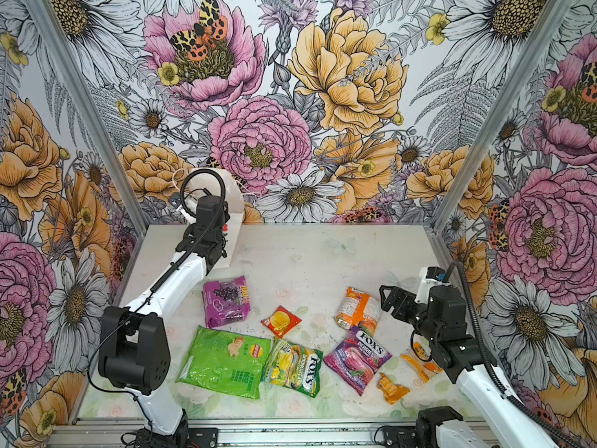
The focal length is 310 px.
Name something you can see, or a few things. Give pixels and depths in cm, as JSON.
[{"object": "purple snack packet", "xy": [228, 303], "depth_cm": 94.1}, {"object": "green Lays chips bag", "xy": [232, 364], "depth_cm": 88.0}, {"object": "orange mango snack packet", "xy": [357, 307], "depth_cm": 96.1}, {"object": "purple Fox's candy bag", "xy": [358, 357], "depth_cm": 86.6}, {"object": "small red snack packet", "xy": [281, 322], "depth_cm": 94.4}, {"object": "small orange snack packet", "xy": [392, 392], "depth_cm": 82.7}]
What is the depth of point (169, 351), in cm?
51.1
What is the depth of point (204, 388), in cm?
82.2
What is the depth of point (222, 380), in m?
0.844
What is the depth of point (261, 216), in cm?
124.1
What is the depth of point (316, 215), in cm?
125.1
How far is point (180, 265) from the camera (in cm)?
58.4
